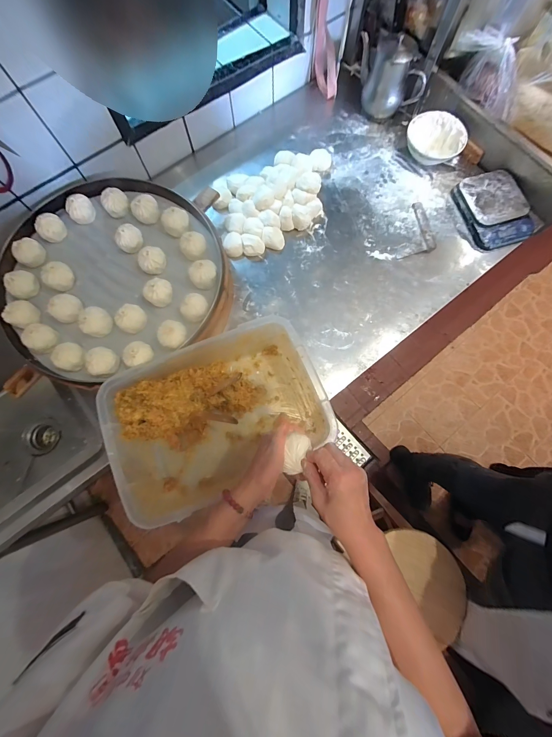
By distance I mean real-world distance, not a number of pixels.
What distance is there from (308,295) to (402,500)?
1116mm

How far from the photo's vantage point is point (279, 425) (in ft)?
1.33

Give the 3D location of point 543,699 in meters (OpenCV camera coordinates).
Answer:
(0.450, 0.556, 0.467)

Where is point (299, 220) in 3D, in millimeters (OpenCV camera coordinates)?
(63, -390, 731)

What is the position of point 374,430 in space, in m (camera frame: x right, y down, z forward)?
(0.493, 0.310, 1.393)

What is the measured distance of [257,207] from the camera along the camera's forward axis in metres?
0.74

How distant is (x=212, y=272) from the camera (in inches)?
24.15

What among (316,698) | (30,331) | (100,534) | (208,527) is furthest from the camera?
(100,534)

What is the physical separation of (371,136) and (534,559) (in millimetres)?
1085

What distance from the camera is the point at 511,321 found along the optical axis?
1.51 metres

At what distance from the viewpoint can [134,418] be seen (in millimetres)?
536

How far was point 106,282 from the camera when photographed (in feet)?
2.15

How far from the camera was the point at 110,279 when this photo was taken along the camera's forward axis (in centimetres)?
65.6

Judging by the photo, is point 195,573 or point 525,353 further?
point 525,353

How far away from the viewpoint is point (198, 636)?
209 millimetres

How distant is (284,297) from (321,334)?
13.7cm

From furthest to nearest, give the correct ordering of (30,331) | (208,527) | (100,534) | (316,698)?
(100,534)
(30,331)
(208,527)
(316,698)

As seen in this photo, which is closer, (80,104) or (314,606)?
(314,606)

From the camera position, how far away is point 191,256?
2.056ft

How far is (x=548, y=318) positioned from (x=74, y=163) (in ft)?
6.91

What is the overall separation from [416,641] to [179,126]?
1.15m

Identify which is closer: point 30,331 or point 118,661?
point 118,661

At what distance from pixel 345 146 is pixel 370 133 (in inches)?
3.35
